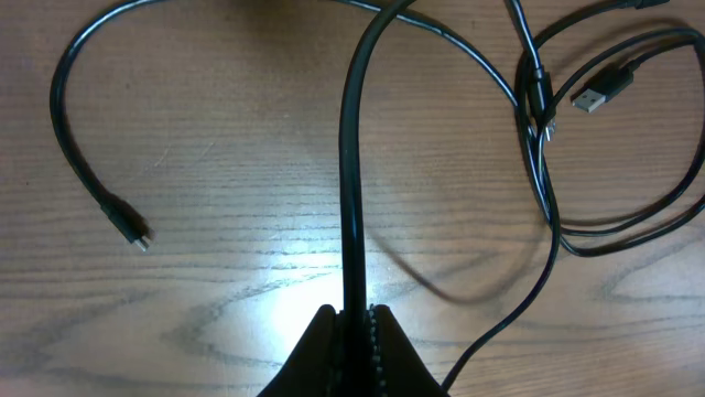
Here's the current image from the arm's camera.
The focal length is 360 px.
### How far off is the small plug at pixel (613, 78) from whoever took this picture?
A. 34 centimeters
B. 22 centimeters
B

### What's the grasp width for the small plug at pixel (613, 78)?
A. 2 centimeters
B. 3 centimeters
A

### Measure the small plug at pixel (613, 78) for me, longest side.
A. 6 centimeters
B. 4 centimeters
B

